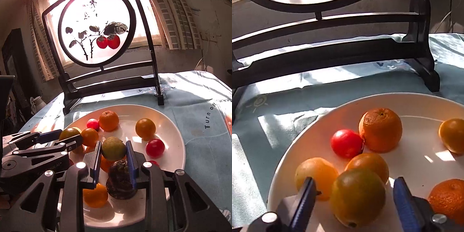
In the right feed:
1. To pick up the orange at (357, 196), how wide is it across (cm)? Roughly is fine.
4 centimetres.
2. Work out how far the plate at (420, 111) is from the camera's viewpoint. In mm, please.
227 millimetres.
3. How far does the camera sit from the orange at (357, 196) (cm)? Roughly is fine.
12 centimetres.
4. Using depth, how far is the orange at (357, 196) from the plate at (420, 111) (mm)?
151 millimetres.
